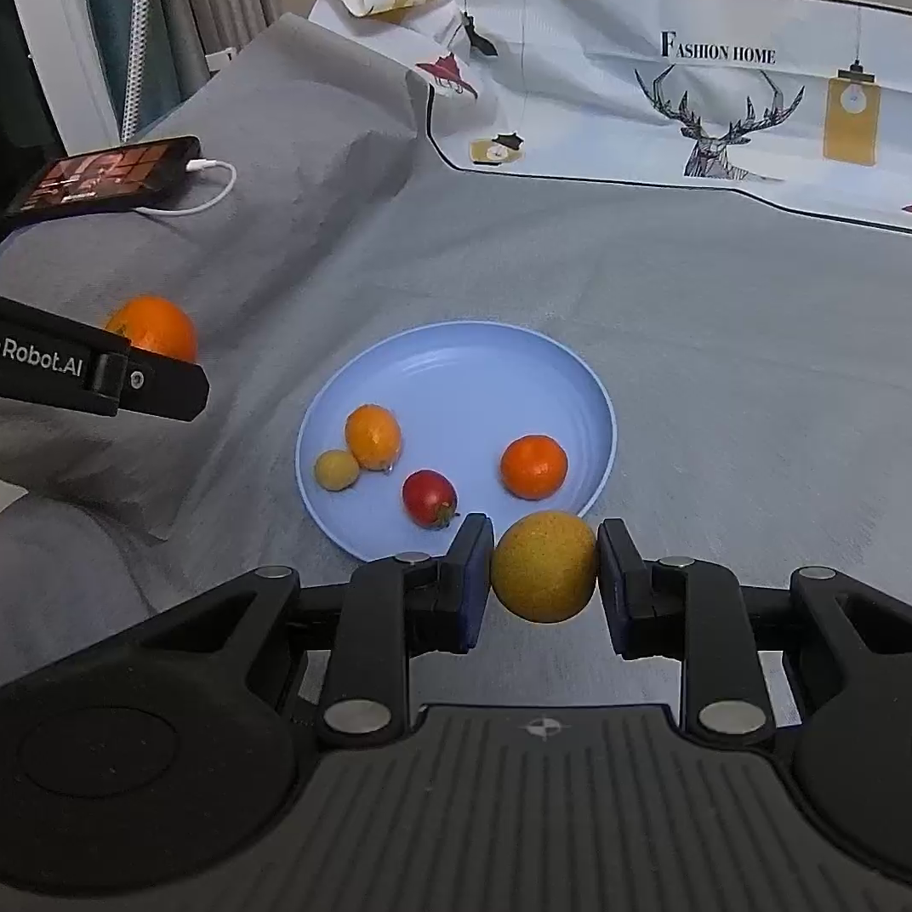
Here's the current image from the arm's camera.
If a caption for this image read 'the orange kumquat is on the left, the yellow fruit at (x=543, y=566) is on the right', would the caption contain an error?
No
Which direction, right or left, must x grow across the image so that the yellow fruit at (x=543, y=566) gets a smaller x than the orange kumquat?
Left
